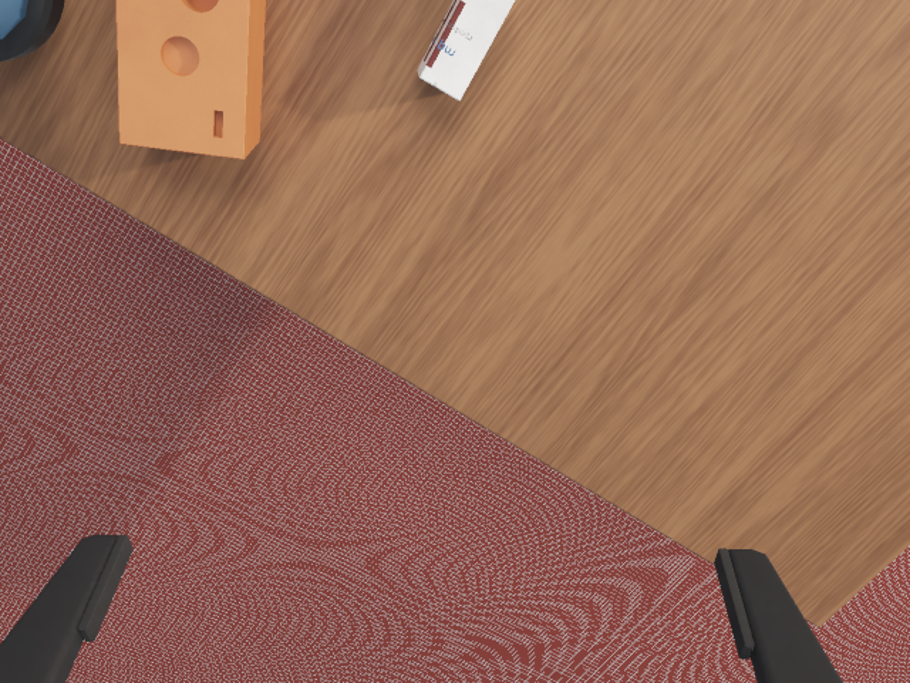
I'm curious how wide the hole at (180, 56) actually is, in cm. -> 1.9 cm
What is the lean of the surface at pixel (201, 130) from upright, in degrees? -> 90°
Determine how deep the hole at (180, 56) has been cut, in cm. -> 0.5 cm
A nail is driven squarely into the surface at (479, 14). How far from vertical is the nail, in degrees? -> 0°
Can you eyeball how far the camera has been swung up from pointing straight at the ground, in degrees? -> 24°
